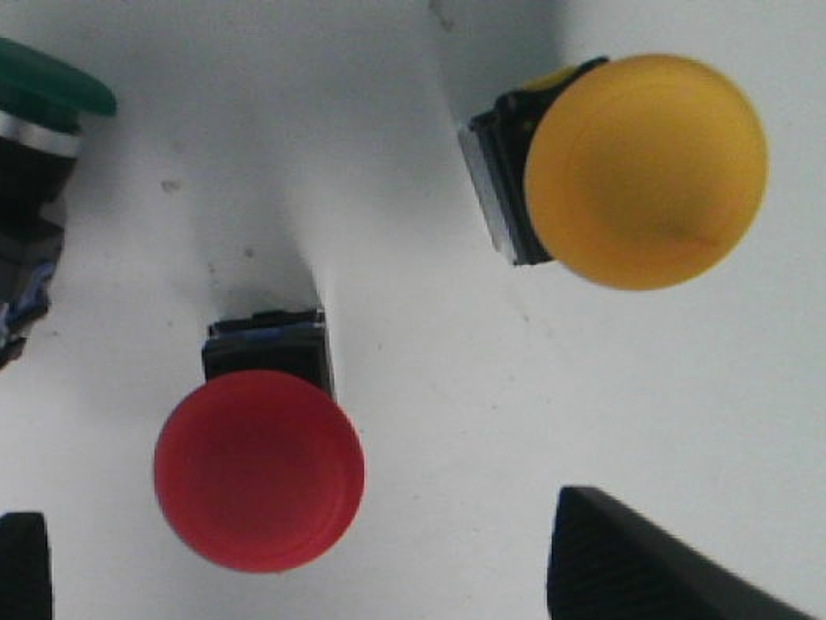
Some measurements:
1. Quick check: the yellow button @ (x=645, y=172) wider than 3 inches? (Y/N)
N.
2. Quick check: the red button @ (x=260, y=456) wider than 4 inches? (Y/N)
N.
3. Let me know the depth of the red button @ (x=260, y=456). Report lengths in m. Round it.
About 0.14 metres.
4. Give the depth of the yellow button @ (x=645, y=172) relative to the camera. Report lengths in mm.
About 124 millimetres.
